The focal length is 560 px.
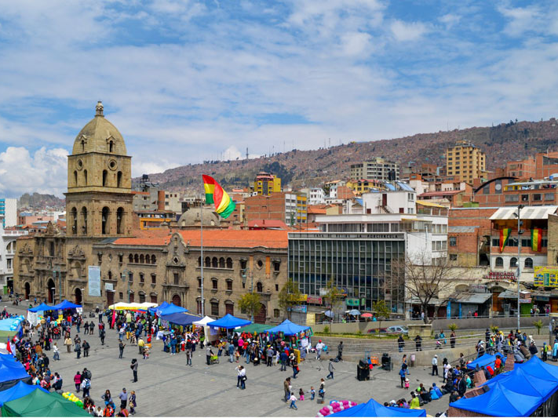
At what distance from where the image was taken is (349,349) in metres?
39.0

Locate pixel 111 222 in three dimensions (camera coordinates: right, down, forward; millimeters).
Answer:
(-23659, 1894, 79015)

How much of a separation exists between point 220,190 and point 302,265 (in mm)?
11732

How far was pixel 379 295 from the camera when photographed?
51212 mm

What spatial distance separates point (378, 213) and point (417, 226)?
19.9 ft

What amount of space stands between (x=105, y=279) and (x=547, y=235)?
179 ft

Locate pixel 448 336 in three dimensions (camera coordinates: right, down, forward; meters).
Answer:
(12.35, 9.27, 40.68)

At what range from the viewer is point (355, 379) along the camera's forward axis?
32.8 metres

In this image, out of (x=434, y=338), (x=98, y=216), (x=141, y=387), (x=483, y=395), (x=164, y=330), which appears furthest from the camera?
(x=98, y=216)

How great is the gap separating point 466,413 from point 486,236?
136ft

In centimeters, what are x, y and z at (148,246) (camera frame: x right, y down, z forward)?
(-1651, 478, 7076)

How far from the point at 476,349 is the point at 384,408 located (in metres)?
17.5

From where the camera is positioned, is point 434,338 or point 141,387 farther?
point 434,338

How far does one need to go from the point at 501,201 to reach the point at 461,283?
3191cm

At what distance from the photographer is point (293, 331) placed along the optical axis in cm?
3872

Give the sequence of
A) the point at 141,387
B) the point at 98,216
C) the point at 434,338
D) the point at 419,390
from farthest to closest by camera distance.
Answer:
the point at 98,216
the point at 434,338
the point at 141,387
the point at 419,390

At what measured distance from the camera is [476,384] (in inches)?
1074

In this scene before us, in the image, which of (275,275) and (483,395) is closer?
(483,395)

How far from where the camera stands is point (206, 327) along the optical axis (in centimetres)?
4375

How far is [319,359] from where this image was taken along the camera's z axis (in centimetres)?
3843

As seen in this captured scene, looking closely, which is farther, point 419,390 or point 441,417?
point 419,390

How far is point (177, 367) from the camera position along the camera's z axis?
37.7 m

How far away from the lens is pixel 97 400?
101ft
